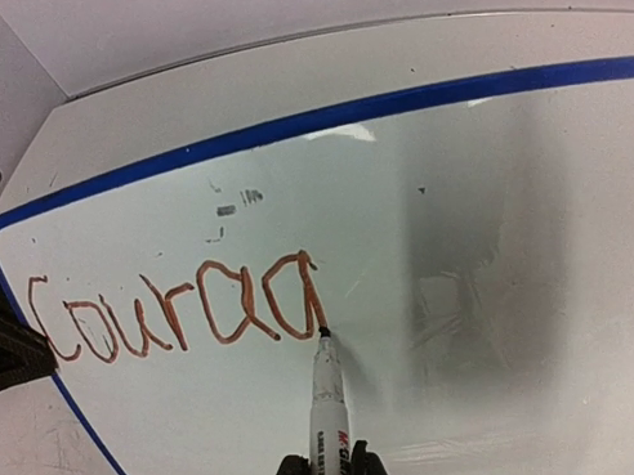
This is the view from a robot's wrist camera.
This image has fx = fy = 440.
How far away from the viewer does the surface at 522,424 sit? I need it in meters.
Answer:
It's about 0.141 meters away.
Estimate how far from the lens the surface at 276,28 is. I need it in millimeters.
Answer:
Approximately 574 millimeters.
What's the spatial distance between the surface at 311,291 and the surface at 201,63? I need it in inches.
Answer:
It comes to 21.3 inches.
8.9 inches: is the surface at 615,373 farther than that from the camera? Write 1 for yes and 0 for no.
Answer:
0
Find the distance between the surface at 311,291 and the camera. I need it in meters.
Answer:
About 0.134 meters.
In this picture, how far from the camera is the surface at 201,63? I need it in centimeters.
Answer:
Approximately 58.1 centimeters.
